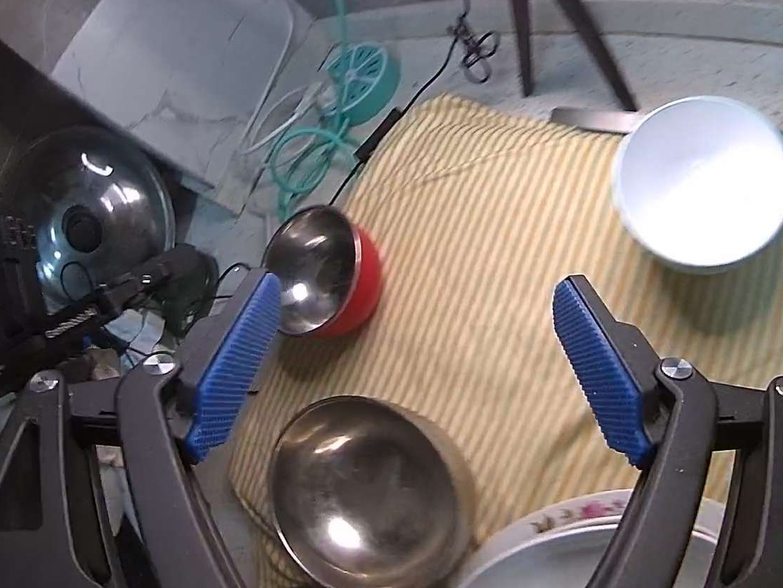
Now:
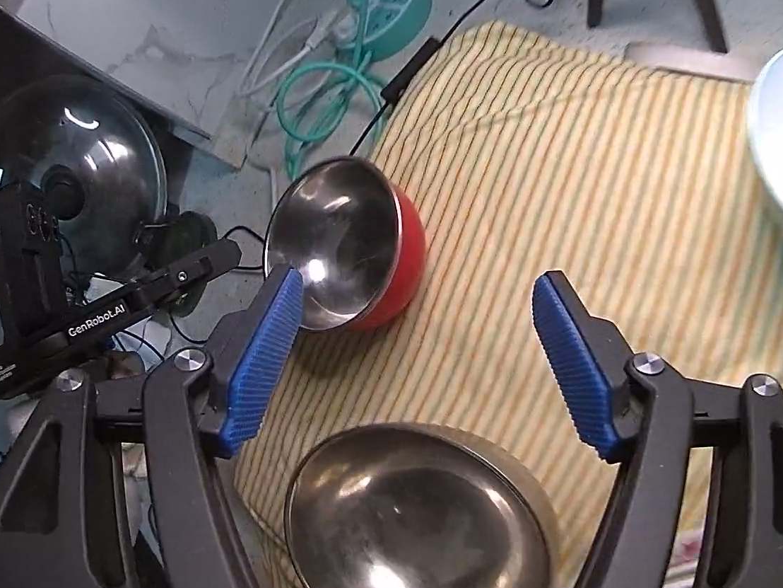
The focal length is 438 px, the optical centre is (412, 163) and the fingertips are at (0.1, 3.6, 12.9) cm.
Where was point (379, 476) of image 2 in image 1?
[343, 442]
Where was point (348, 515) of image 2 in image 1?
[317, 474]
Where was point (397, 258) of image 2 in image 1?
[356, 280]
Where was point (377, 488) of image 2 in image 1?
[340, 452]
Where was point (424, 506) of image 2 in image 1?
[376, 466]
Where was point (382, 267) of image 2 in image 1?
[347, 288]
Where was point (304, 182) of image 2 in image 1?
[290, 224]
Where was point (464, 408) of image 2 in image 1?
[411, 398]
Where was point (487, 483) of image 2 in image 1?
[423, 450]
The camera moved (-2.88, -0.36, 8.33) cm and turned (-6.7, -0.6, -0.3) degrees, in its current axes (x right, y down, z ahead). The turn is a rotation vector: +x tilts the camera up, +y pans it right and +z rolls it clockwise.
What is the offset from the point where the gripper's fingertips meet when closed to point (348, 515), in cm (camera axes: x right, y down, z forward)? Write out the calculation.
Match in image 1: (317, 474)
Lens distortion: too large to triangulate
Depth: about 16.9 cm
Right of the camera: about -3.3 cm
Down from the camera: about 18.1 cm
Offset = (right, down, depth) - fingertips = (-3.3, 18.1, 16.9) - (0.1, 3.6, 12.9) = (-3.4, 14.5, 4.0) cm
Would the fingertips close on that exact spot? no
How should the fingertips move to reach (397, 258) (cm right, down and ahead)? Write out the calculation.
Match in image 1: (356, 280)
Lens distortion: small
With the camera's turn undone = (356, 280) rotated by (6.7, 0.6, 0.3) degrees = (361, 226)
Parallax in x = 361 - 397 = -36 px
Pixels from centre = 361 - 412 = -51 px
Depth = (focal length * move right - pixels from centre * move ahead) / parallax = (438 * (-2.88) - (-51) * 8.33) / (-36) = (-1261.44 - (-424.83)) / (-36) = -836.61 / (-36) = 23.2 cm
Right of the camera = (x - centre x) * depth / focal length = (397 - 412) * 23.2 / 438 = -0.8 cm
Down from the camera = (y - centre y) * depth / focal length = (258 - 163) * 23.2 / 438 = 5.0 cm
Offset = (right, down, depth) - fingertips = (-0.8, 5.0, 23.2) - (0.1, 3.6, 12.9) = (-0.9, 1.4, 10.3) cm
Would the fingertips close on that exact spot? no
